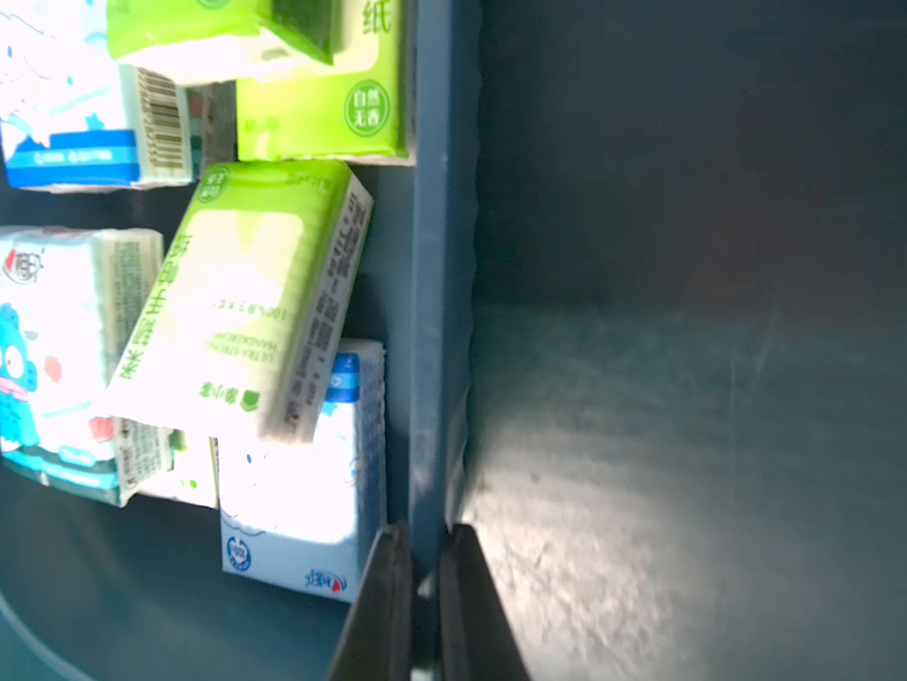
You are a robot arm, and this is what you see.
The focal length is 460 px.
Edge to edge, how wide is the tucked-away green pack seen at (226, 366)?
4.8 centimeters
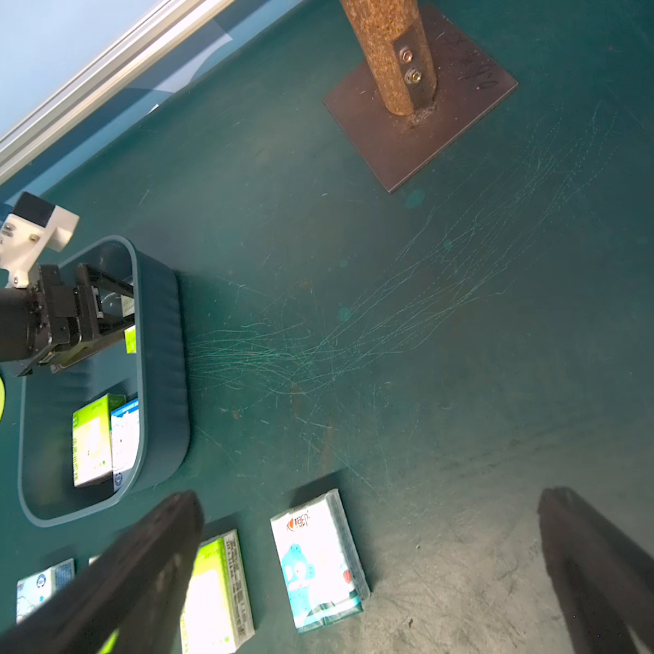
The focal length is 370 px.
Edge to edge, how wide is the blue cartoon tissue pack seen at (324, 575)?
5.8 centimeters
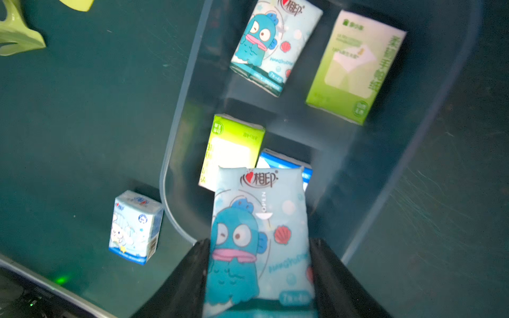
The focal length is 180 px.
Edge to edge, how wide is the white-and-blue pack seen at (260, 257)?
4.8 centimeters
